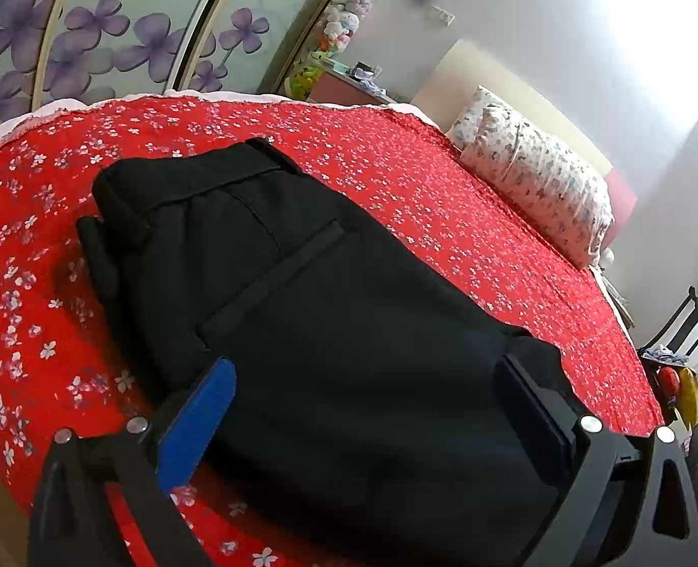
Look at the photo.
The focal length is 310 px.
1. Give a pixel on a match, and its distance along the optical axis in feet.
Can't see any match
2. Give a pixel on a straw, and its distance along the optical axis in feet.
Not found
3. How far would I have to move to get from the point at (x=238, y=82) to the point at (x=291, y=60) in a straight line? I need it in feet. Just the number.
1.3
4. Point to a flowered pillow.
(x=534, y=170)
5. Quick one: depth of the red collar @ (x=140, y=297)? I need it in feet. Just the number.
Not visible
6. Where in the image do you see the red flowered bedspread, and how far from the camera (in feet)?
(x=417, y=184), 1.8 feet
7. I'd like to know the distance between the point at (x=276, y=292) and the point at (x=328, y=44). I need it in feet. Just the number.
6.3
